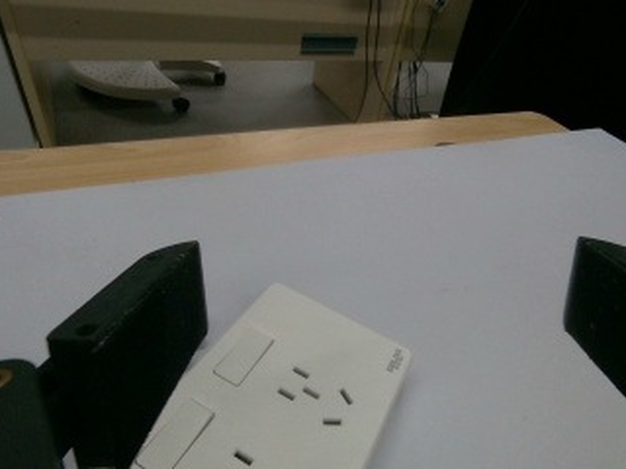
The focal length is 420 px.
From this vantage point, how far off is the point at (331,364) in millimeters?

201 millimetres

In this picture, how far from the camera is the point at (625,215) in millimeters?

398 millimetres

Please compute the straight-line distance between the point at (265,397) and the point at (625,215). In millimeters, please.

403 millimetres

From where the camera stands, is the point at (161,305) or the point at (143,51) closer?

the point at (161,305)

Which is closest to the camera between the point at (265,397) and the point at (108,71)?

the point at (265,397)

